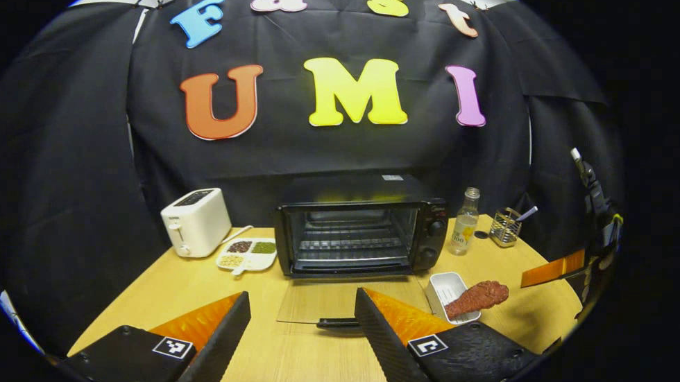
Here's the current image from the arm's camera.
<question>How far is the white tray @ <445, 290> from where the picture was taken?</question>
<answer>36.8 cm.</answer>
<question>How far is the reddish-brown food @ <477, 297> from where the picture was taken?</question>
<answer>27.6 cm.</answer>
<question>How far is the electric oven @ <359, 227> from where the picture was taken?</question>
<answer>56.8 cm.</answer>
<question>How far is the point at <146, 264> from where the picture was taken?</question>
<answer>52.5 cm.</answer>
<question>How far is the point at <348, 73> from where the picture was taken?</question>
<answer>65.8 cm.</answer>
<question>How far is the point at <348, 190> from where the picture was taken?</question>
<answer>44.9 cm.</answer>
